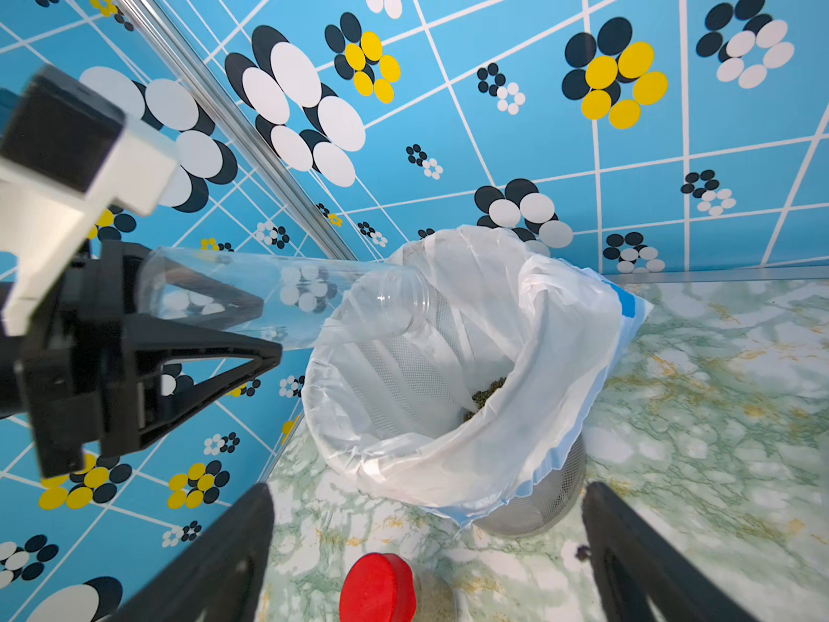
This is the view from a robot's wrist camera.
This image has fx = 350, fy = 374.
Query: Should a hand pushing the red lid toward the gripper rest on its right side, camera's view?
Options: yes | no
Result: no
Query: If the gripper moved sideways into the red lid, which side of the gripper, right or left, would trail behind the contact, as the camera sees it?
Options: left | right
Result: right
